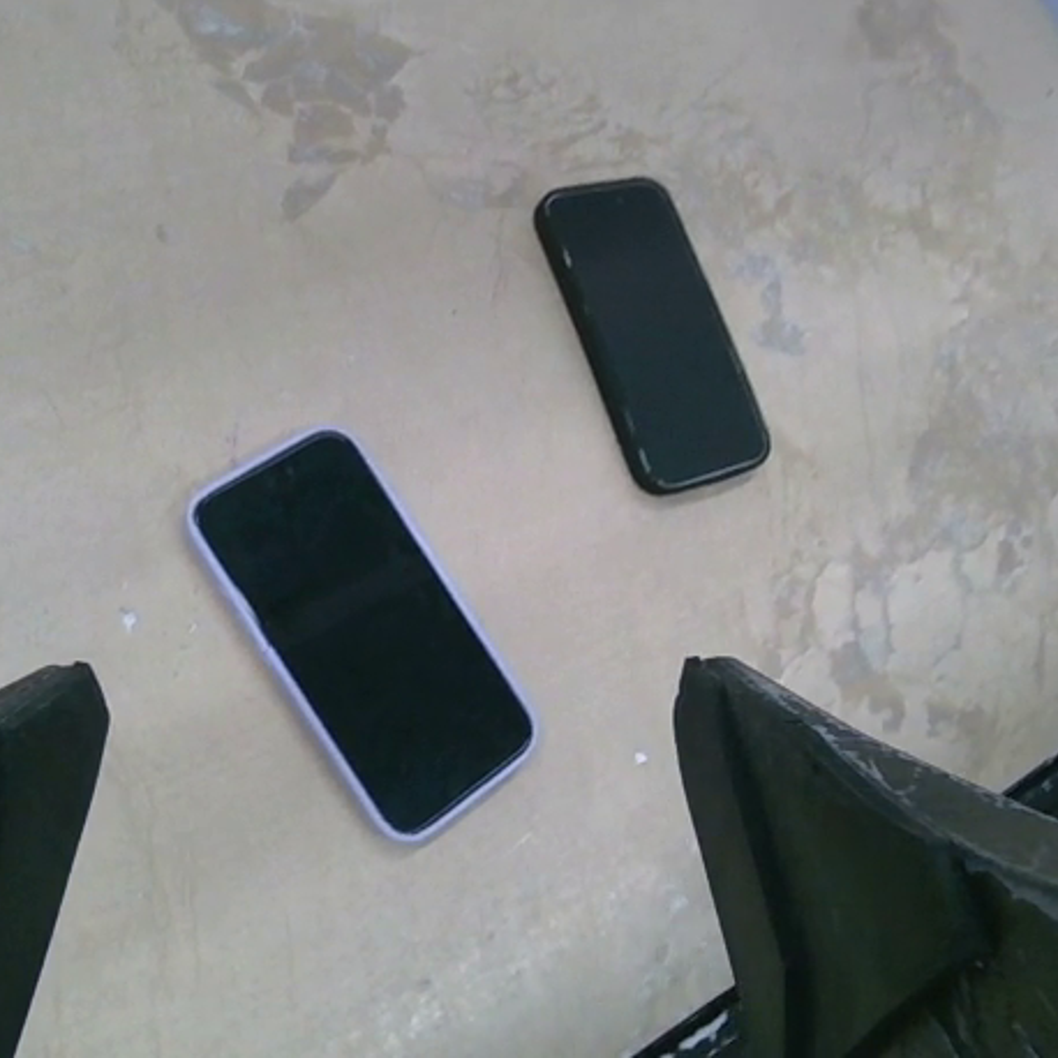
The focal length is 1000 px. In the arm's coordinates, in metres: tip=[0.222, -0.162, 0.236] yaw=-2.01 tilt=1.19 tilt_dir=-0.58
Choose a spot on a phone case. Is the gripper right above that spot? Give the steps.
Phone case: pixel (243, 608)
Spot straight below the gripper: (203, 780)
Offset right in the image ≈ 0.008 m
Offset up in the image ≈ 0.060 m
Image right, in the arm's axes = (cos(yaw), sin(yaw)) = (cos(-2.01), sin(-2.01)) = (-0.425, -0.905)
Image up, in the arm's axes = (-sin(yaw), cos(yaw)) = (0.905, -0.425)
Move = offset right · image right + offset up · image up = 0.008 · (-0.425, -0.905) + 0.060 · (0.905, -0.425) = (0.051, -0.033) m
Target = tip + move = (0.222, -0.162) + (0.051, -0.033) = (0.273, -0.195) m
Length of the move = √(0.051² + (-0.033)²) = 0.061 m
Lined up (within 0.02 m)? 0.061 ≥ 0.02, so no
